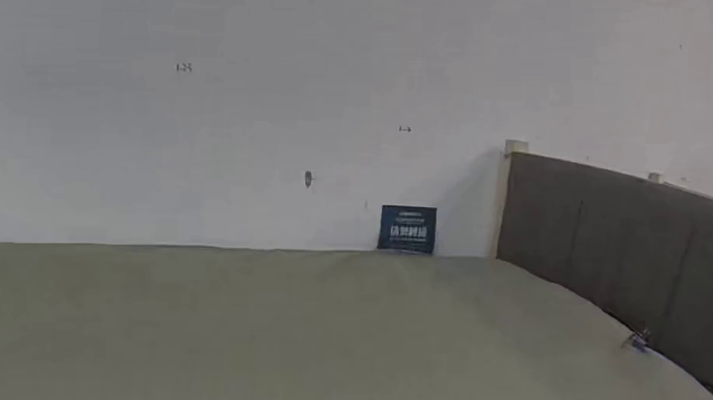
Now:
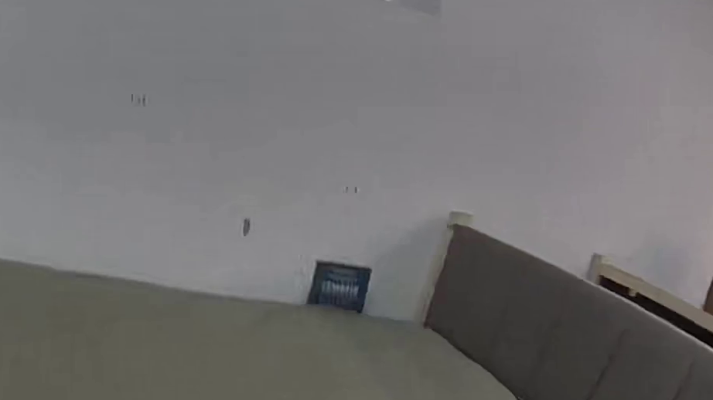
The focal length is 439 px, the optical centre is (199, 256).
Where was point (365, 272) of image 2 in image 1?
[431, 212]
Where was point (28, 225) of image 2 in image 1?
[91, 206]
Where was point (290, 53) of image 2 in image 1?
[323, 5]
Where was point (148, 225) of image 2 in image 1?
[210, 190]
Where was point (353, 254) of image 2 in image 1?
[416, 195]
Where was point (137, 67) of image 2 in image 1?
[177, 38]
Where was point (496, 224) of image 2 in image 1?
[551, 151]
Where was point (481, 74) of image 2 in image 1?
[510, 3]
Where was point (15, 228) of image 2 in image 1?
[78, 211]
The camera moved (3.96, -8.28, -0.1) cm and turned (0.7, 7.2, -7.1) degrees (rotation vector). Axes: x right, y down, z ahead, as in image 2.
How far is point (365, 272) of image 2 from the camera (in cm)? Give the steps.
In image 1: (431, 212)
Lens distortion: too large to triangulate
Depth by eye: about 122.1 cm
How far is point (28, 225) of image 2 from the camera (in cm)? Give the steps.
In image 1: (91, 206)
Lens distortion: too large to triangulate
Depth by eye: about 112.3 cm
